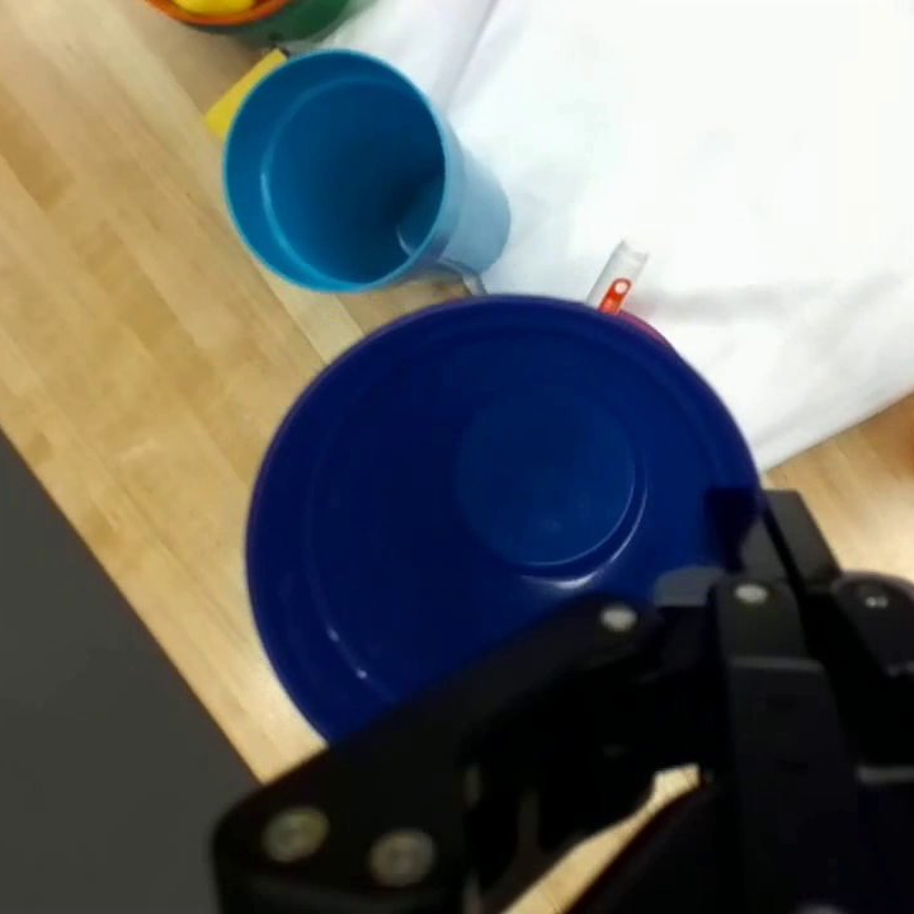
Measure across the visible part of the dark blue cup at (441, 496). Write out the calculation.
Physical size ≈ 9.5 cm
Opposite edges: (247, 585), (700, 378)
Size in the image = √((700 - 247)² + (585 - 378)²) = 498 px
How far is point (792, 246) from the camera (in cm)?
47.7
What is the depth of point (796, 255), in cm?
47.7
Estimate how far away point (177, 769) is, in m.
1.69
